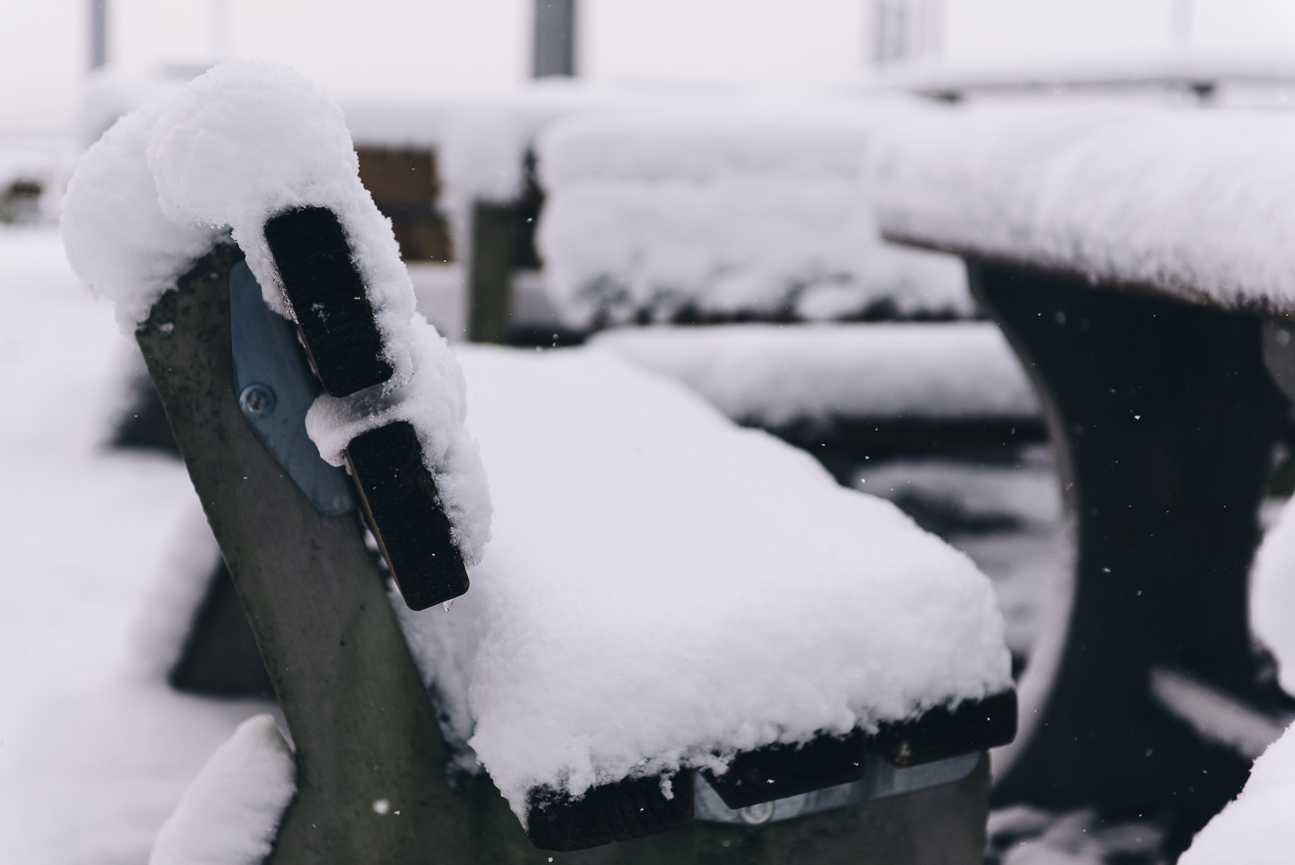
Tell me: point (172, 653) or the snow-covered bench near (768, 264), which is nearer the camera?
Point (172, 653)
When you look at this picture and think about how far things are from the camera, which would you say is nearer, the dark wooden slat near (328, 299) or point (951, 606)?
The dark wooden slat near (328, 299)
Estimate how far from the lens the blue metal bracket near (281, 394) is.
1.26 metres
Could you tell me how far apart the dark wooden slat near (328, 299) and the snow-covered bench near (768, 264) really are?
2.19 metres
